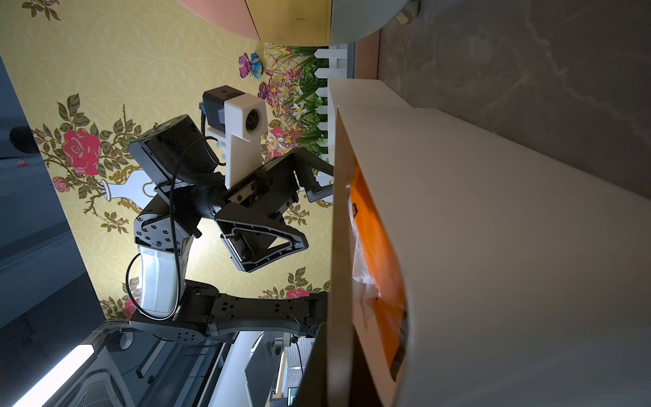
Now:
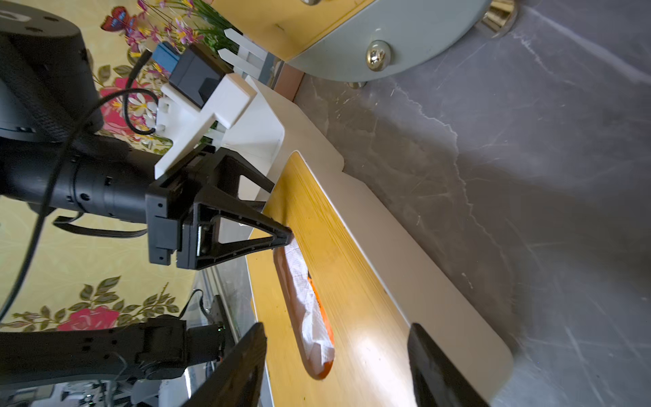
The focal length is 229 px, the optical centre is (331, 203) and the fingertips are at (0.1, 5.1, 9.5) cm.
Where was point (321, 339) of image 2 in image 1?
[363, 276]
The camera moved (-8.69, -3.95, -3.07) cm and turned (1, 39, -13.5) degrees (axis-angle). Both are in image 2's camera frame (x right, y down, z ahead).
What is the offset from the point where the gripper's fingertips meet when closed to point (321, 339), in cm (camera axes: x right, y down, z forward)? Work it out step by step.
Match in image 1: (363, 276)
Lens distortion: small
Without the rotation = (363, 276) rotated by (-1, -39, 13.5) degrees = (170, 280)
Parallax in x = 170 - 321 = -151 px
Pixels from centre = 170 - 331 = -161 px
Depth = (focal length * move right - pixels from centre * move ahead) / parallax = (229 * (-8.69) - (-161) * (-3.07)) / (-151) = (-1990.01 - 494.27) / (-151) = -2484.28 / (-151) = 16.5 cm
Right of the camera ≈ -0.7 cm
Down from the camera ≈ 9.2 cm
Offset = (right, down, depth) - fingertips = (-0.7, 9.2, 16.5) - (0.1, 5.1, 9.5) = (-0.8, 4.1, 7.0) cm
If I closed now, would that point be between the fingertips? no
